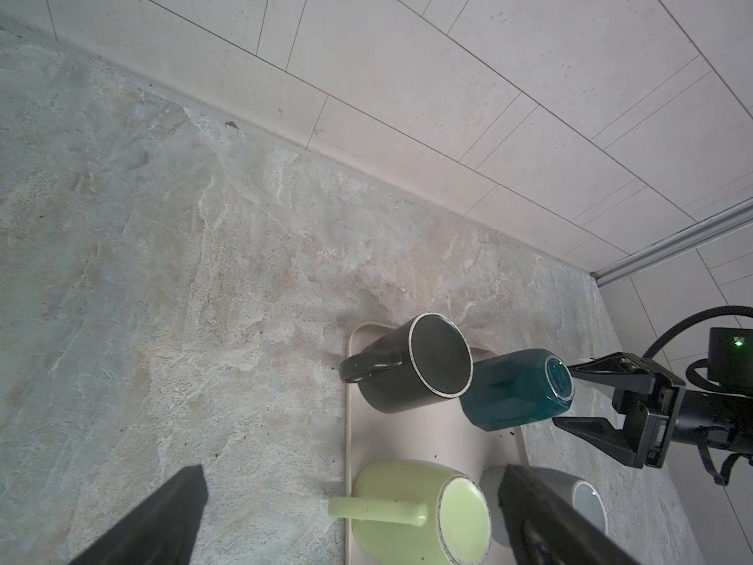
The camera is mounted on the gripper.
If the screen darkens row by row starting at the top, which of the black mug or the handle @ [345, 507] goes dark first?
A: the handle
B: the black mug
B
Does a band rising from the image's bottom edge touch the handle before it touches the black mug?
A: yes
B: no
A
